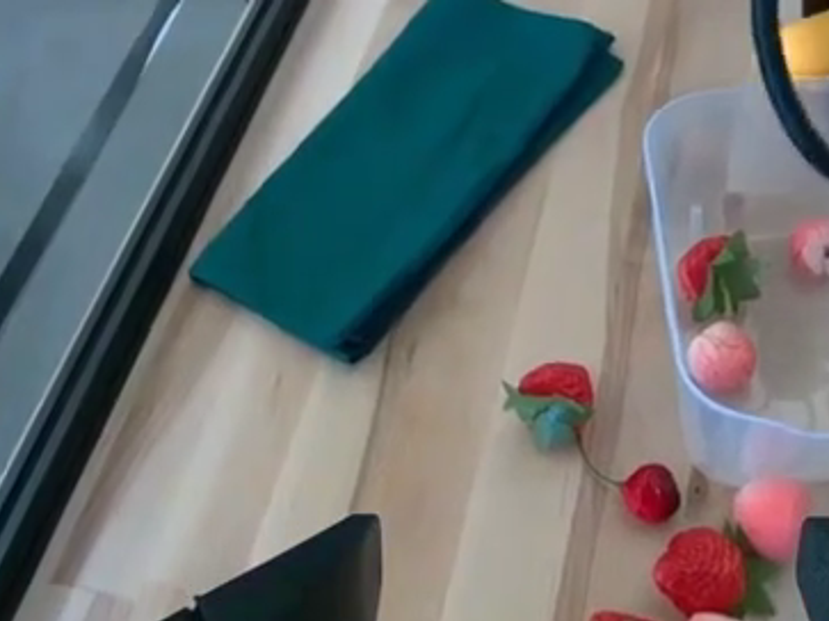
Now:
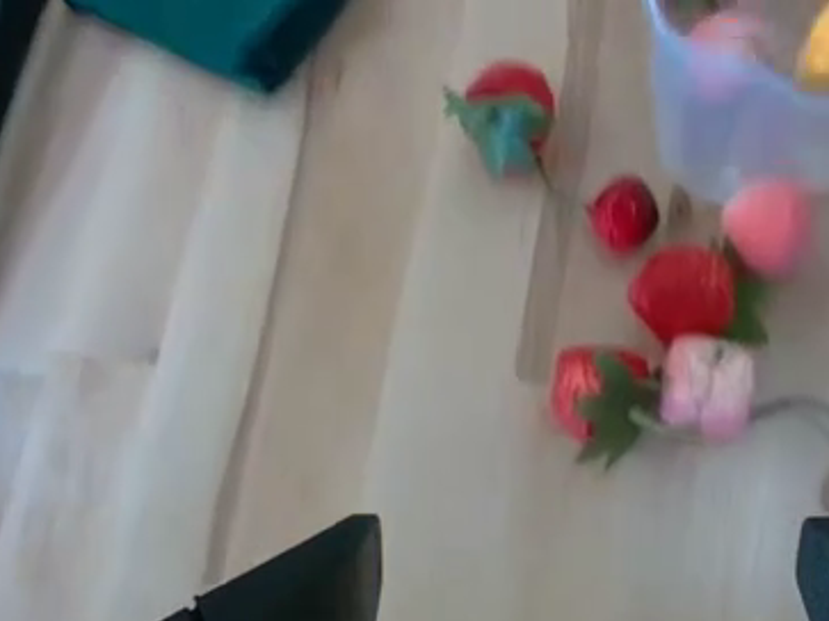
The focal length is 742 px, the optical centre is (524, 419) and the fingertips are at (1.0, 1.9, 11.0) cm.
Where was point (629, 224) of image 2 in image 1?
[654, 505]
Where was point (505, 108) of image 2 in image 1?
[554, 404]
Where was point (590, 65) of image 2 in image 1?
[624, 358]
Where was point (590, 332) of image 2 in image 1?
[619, 596]
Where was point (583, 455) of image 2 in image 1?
out of view
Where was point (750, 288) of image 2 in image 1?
[759, 568]
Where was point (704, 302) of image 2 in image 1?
[718, 586]
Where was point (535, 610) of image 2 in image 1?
out of view
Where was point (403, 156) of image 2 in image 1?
[463, 425]
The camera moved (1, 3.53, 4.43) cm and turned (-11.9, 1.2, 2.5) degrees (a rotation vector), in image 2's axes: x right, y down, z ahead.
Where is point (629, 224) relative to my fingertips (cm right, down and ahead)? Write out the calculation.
Same point in image 1: (654, 505)
Lens distortion: small
Without the rotation = (654, 505) rotated by (11.9, -1.2, -2.5) degrees = (638, 345)
Disparity in y = 345 - 224 = 121 px
Pixels from centre = 345 - 419 = -74 px
Depth = (focal length * move down - pixels from centre * move ahead) / disparity = (742 * 3.53 - (-74) * 4.43) / 121 = (2619.26 - (-327.82)) / 121 = 2947.08 / 121 = 24.4 cm
Right of the camera = (x - centre x) * depth / focal length = (629 - 524) * 24.4 / 742 = 3.5 cm
Down from the camera = (y - centre y) * depth / focal length = (224 - 419) * 24.4 / 742 = -6.4 cm
Offset = (right, down, depth) - fingertips = (3.5, -6.4, 24.4) - (1.0, 1.9, 11.0) = (2.5, -8.3, 13.4) cm
Would closing now pinch that exact spot? no
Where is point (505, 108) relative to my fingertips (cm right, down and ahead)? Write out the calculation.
Same point in image 1: (554, 404)
Lens distortion: small
Without the rotation = (554, 404) rotated by (11.9, -1.2, -2.5) degrees = (535, 246)
Disparity in y = 246 - 108 = 138 px
Pixels from centre = 246 - 419 = -173 px
Depth = (focal length * move down - pixels from centre * move ahead) / disparity = (742 * 3.53 - (-173) * 4.43) / 138 = (2619.26 - (-766.39)) / 138 = 3385.65 / 138 = 24.5 cm
Right of the camera = (x - centre x) * depth / focal length = (505 - 524) * 24.5 / 742 = -0.6 cm
Down from the camera = (y - centre y) * depth / focal length = (108 - 419) * 24.5 / 742 = -10.3 cm
Offset = (right, down, depth) - fingertips = (-0.6, -10.3, 24.5) - (1.0, 1.9, 11.0) = (-1.6, -12.2, 13.5) cm
Would closing now pinch that exact spot? no
